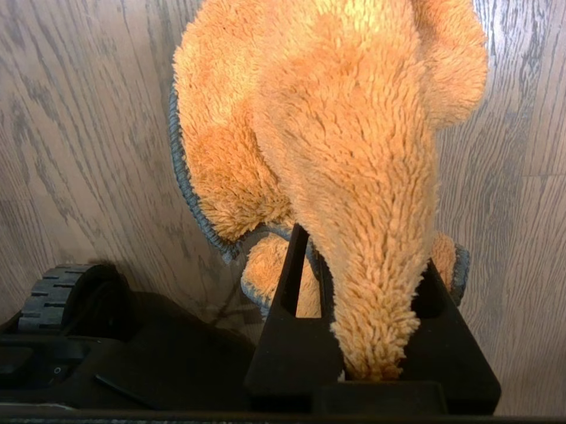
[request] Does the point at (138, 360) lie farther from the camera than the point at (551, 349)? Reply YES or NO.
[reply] NO
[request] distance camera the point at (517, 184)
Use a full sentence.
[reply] In this image, the depth of the point at (517, 184) is roughly 422 mm.
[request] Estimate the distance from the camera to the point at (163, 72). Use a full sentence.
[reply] The distance from the camera to the point at (163, 72) is 440 mm.
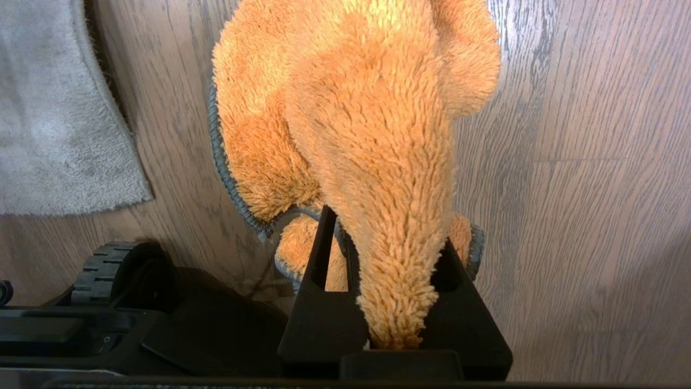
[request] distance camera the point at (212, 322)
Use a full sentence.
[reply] In this image, the depth of the point at (212, 322) is roughly 452 mm.
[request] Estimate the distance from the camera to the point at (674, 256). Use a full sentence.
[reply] The distance from the camera to the point at (674, 256) is 500 mm.
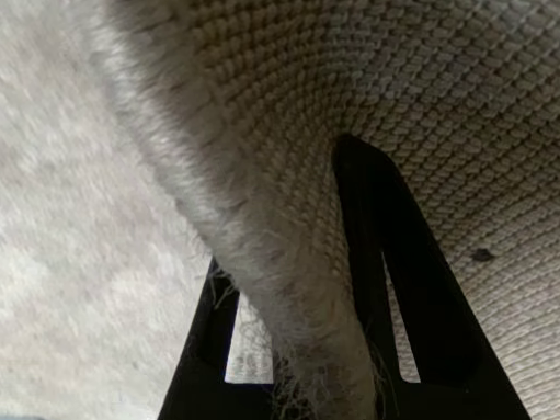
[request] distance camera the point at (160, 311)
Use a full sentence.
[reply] In this image, the depth of the point at (160, 311) is roughly 404 mm.
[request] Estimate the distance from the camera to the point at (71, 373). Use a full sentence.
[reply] The distance from the camera to the point at (71, 373) is 513 mm.
